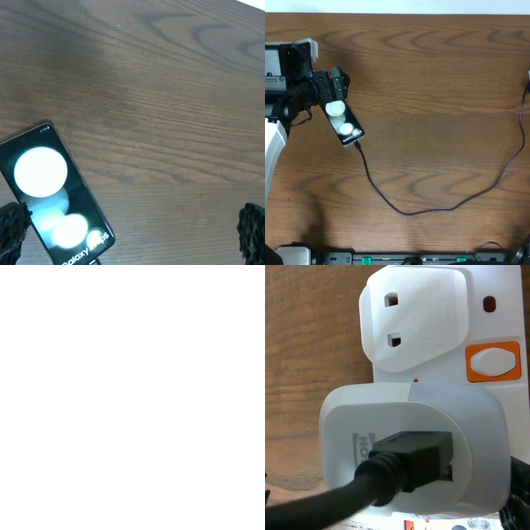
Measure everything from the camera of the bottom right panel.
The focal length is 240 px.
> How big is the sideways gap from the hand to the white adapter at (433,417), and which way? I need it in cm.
right 2.1
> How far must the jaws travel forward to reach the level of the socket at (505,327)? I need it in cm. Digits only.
2.7
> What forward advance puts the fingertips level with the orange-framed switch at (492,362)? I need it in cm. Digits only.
2.2
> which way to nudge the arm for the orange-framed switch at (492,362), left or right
right
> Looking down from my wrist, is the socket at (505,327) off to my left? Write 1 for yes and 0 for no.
0
